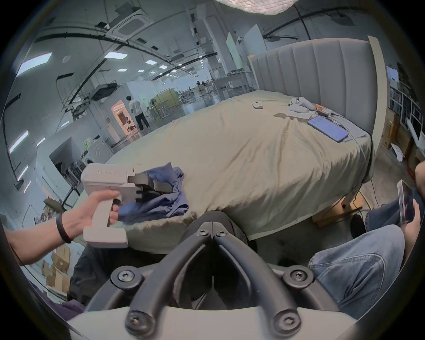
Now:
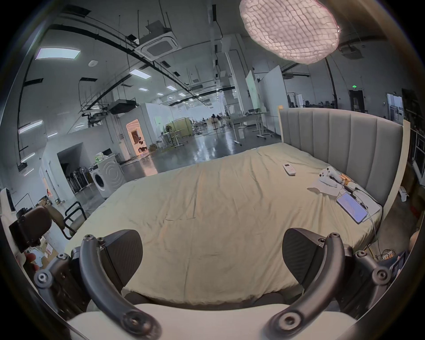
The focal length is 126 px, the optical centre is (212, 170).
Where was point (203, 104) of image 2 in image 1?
[187, 74]
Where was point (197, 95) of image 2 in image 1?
[180, 66]
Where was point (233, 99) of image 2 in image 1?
[217, 64]
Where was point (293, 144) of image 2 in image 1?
[267, 89]
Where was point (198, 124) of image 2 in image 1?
[185, 94]
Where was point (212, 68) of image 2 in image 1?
[192, 36]
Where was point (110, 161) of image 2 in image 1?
[99, 143]
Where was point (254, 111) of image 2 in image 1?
[237, 71]
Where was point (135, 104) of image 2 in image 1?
[116, 86]
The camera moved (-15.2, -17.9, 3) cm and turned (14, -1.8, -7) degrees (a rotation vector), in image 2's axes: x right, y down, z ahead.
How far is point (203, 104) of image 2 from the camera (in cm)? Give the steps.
In image 1: (187, 74)
Lens distortion: too large to triangulate
Depth: about 667.6 cm
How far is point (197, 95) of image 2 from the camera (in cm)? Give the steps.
In image 1: (180, 66)
Lens distortion: too large to triangulate
Depth: about 651.5 cm
